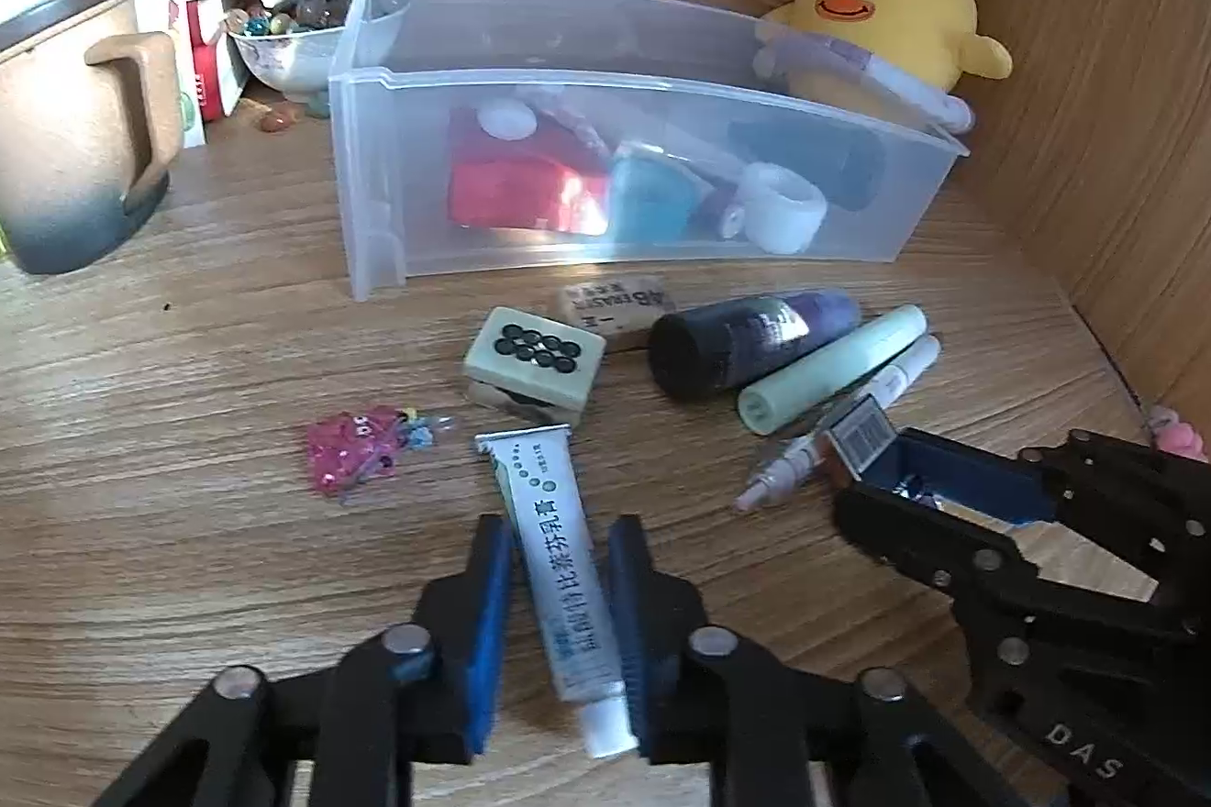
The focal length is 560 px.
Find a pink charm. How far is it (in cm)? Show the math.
Position in the image: (361, 447)
Edge pixels: (361, 412), (388, 473)
Apparent size = √((388 − 361)² + (473 − 412)²) = 67 px
Actual size ≈ 1.7 cm
Depth = focal length × actual size ÷ apparent size = 560 × 1.7 ÷ 67 = 14.2 cm
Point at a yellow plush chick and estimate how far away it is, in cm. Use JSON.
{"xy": [884, 20], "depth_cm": 26.1}
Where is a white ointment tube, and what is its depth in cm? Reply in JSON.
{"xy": [559, 570], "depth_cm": 11.9}
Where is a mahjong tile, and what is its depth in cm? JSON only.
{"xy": [536, 355], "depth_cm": 14.7}
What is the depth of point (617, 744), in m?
0.098
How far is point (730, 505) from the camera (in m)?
0.144
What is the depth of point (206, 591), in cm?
10.7
